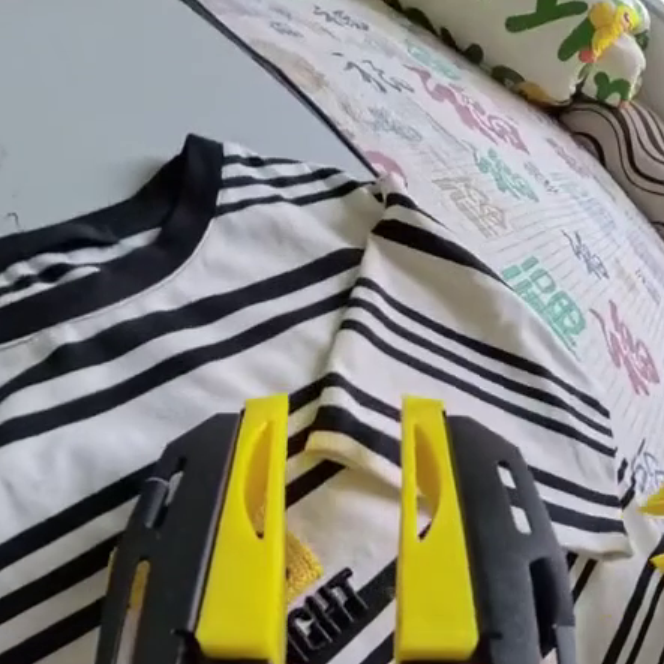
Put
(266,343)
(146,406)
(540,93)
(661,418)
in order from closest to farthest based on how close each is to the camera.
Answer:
(146,406) < (266,343) < (661,418) < (540,93)

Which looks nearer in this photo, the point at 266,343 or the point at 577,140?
the point at 266,343

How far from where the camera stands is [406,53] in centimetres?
71.8

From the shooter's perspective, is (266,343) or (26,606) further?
(266,343)

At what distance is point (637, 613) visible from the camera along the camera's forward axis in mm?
190

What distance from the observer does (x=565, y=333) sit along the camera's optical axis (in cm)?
36.0

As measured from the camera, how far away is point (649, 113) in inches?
39.81

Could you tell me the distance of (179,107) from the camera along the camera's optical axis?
1.006ft

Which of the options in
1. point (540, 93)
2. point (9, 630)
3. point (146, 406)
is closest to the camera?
point (9, 630)

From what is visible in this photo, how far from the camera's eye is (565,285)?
0.416 meters

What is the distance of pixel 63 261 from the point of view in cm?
17.9

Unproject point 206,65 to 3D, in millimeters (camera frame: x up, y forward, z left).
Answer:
(271, 371, 125)

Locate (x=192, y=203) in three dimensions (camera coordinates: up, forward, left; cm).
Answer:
(7.4, 22.8, 7.8)

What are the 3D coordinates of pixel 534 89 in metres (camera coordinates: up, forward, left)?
(0.680, 0.980, -0.540)

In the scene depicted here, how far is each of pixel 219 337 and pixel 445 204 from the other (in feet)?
0.964

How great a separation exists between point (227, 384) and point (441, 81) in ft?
2.412

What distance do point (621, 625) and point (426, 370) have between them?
210mm

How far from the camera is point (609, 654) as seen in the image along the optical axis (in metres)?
0.168

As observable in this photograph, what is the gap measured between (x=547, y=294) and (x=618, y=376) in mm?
114

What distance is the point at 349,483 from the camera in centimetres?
17.0

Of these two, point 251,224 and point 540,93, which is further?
point 540,93

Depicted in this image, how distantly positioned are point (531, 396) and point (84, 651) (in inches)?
10.33

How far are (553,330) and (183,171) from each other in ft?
1.066
